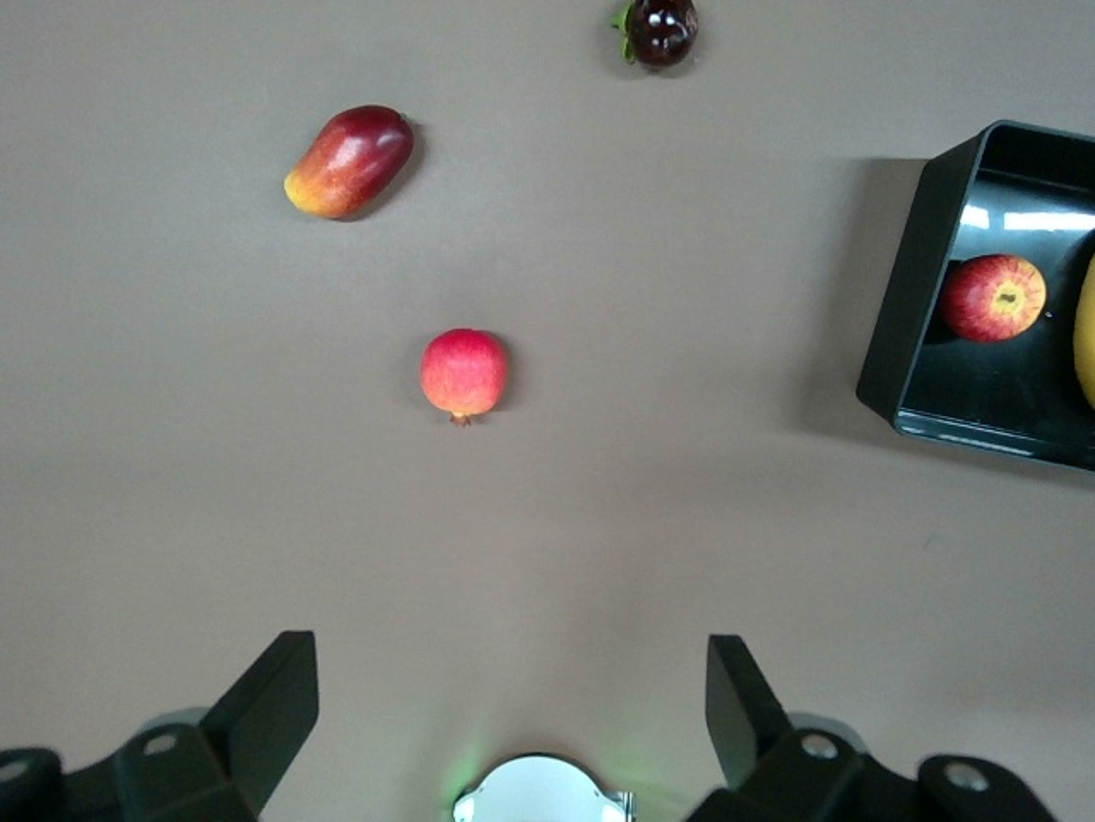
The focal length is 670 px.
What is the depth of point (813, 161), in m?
0.59
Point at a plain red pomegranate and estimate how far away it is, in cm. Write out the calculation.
Pixel: (466, 367)
Edges: (432, 404), (496, 339)
Size in pixels = sqrt((496 - 432)^2 + (404 - 339)^2) = 91 px
Actual size: about 8.0 cm
Depth = focal length * actual size / size in pixels = 670 * 8.0 / 91 = 58.9 cm
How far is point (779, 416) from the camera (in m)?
0.64
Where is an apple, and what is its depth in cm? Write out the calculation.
Pixel: (994, 295)
Edges: (993, 254), (993, 341)
Size in pixels = 341 - 254 = 87 px
Actual size: about 7.2 cm
Depth = focal length * actual size / size in pixels = 670 * 7.2 / 87 = 55.4 cm
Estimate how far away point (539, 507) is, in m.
0.67
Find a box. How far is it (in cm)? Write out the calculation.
Pixel: (1013, 189)
Edges: (972, 445), (1030, 125)
Size in pixels = sqrt((1030 - 972)^2 + (445 - 125)^2) = 325 px
Actual size: about 28.6 cm
Depth = focal length * actual size / size in pixels = 670 * 28.6 / 325 = 59.0 cm
